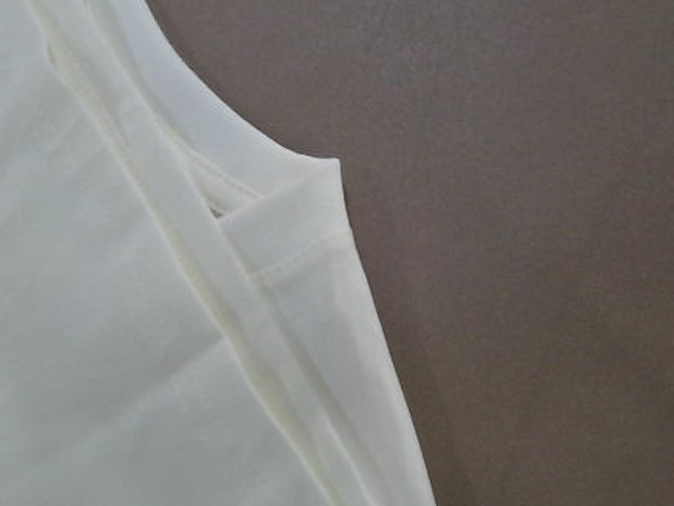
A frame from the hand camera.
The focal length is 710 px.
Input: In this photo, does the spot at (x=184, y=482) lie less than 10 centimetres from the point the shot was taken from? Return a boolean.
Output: false
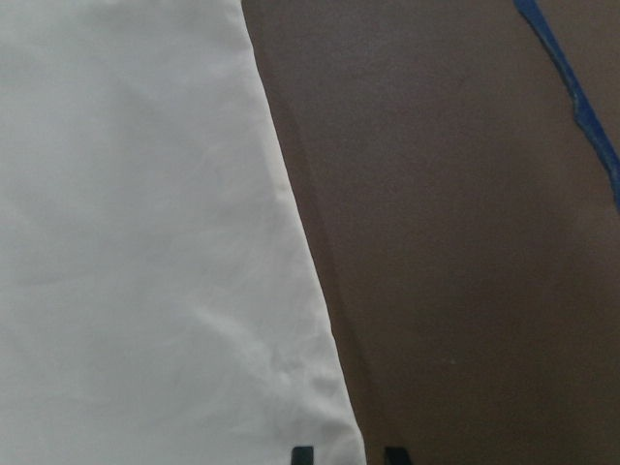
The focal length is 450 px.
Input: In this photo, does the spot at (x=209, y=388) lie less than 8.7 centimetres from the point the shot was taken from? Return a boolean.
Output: false
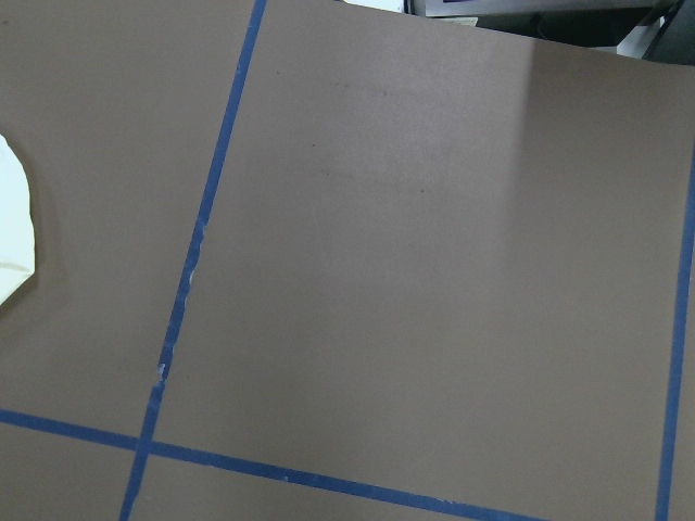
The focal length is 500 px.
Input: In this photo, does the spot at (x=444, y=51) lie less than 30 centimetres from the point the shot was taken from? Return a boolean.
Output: false
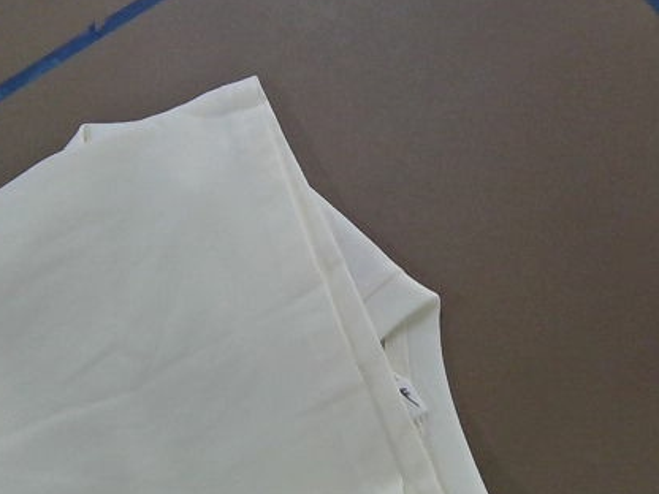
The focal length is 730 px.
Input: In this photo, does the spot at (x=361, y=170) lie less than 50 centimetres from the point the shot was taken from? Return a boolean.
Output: true
